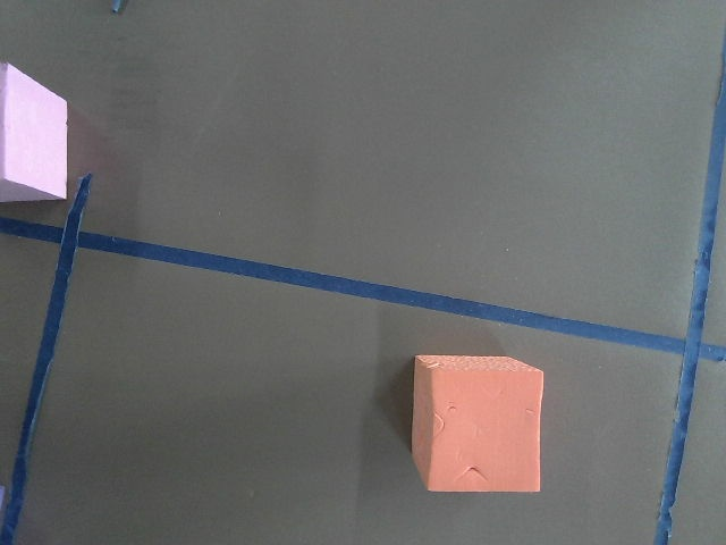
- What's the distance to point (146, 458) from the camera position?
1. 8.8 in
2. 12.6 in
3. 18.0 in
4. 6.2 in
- 2.
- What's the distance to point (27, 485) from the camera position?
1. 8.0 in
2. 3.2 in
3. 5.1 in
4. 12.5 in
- 4.
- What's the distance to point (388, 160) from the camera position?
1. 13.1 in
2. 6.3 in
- 1.
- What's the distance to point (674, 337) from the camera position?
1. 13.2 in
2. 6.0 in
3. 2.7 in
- 1.
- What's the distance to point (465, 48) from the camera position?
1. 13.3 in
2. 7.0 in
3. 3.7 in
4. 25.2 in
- 1.
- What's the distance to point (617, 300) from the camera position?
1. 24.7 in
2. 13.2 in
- 2.
